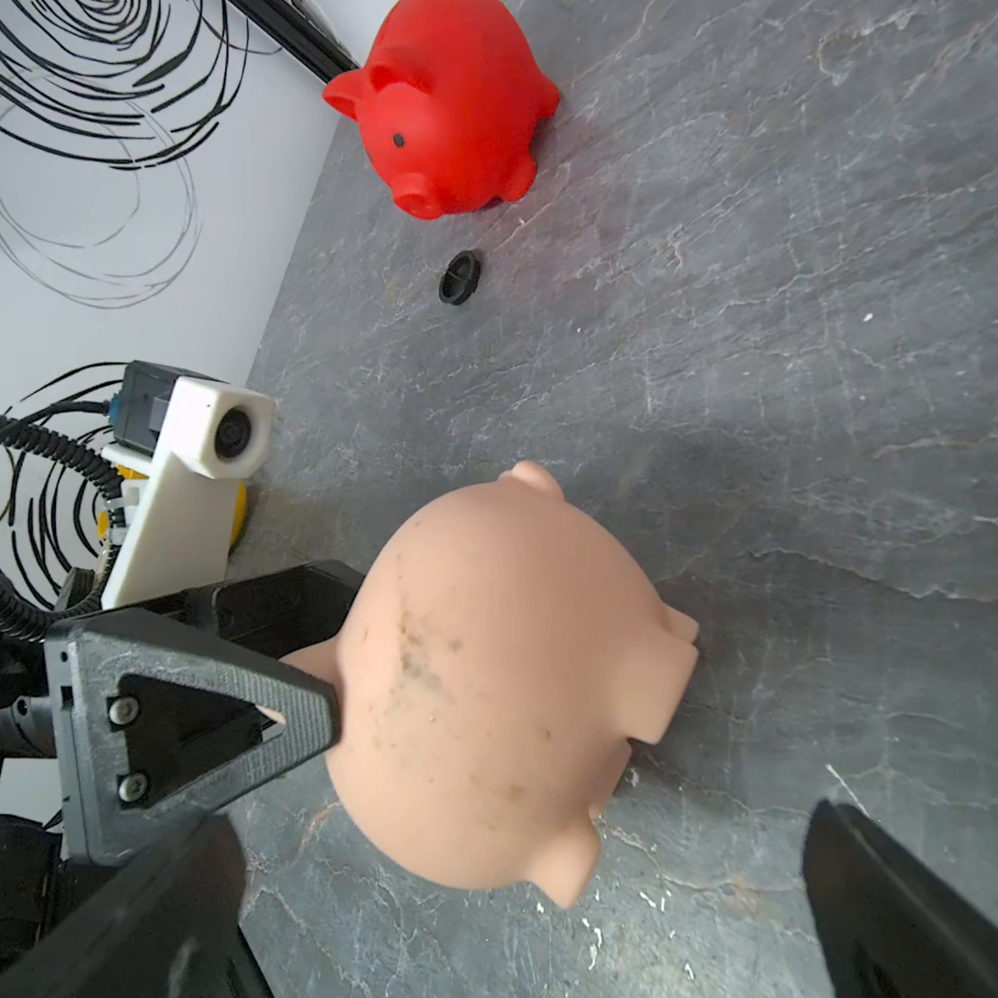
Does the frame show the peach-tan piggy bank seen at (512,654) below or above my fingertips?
above

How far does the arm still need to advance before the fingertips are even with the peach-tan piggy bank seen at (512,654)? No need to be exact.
5 centimeters

